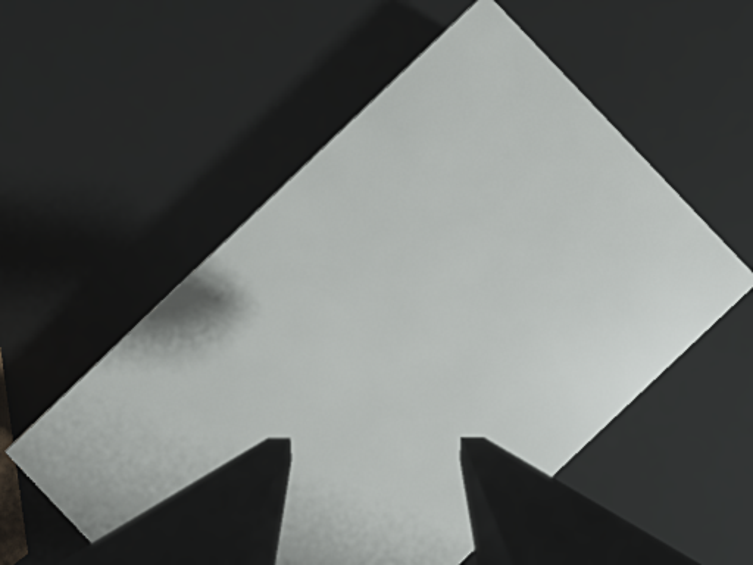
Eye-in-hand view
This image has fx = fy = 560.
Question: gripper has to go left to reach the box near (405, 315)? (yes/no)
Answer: No.

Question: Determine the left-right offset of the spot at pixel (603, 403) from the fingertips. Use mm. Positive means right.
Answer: +82

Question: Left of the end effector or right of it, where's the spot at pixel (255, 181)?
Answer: left

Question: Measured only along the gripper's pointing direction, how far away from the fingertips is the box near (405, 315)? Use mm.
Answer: 82

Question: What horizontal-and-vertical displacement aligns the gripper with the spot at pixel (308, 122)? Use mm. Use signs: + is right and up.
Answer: -29, +62

